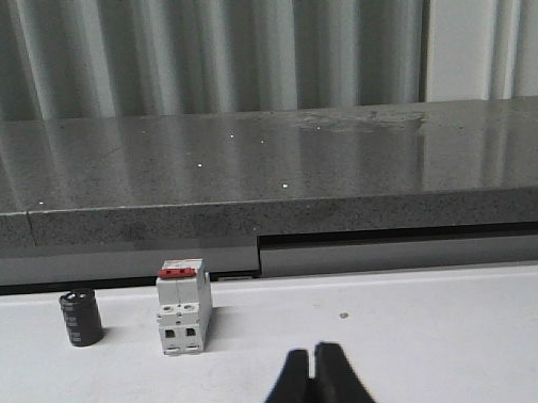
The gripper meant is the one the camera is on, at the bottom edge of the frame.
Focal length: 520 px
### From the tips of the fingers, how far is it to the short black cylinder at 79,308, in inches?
16.2 in.

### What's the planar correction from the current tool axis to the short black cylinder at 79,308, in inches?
Left by 8.2 in / down by 5.8 in.

